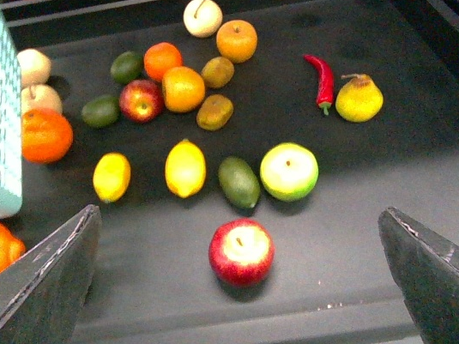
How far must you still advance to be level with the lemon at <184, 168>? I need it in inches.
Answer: 14.0 in in the pointing direction.
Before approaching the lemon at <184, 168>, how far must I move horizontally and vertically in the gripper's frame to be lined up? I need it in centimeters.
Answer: The sideways and vertical offset from the gripper's axis to the lemon at <184, 168> is 4.7 cm to the left and 22.7 cm down.
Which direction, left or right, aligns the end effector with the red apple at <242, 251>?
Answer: Right.
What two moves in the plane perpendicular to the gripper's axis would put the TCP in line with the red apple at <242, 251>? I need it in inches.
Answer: It's 1.2 in to the right and 10.0 in down.
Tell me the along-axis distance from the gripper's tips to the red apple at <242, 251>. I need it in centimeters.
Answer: 21.8 cm along the approach axis.
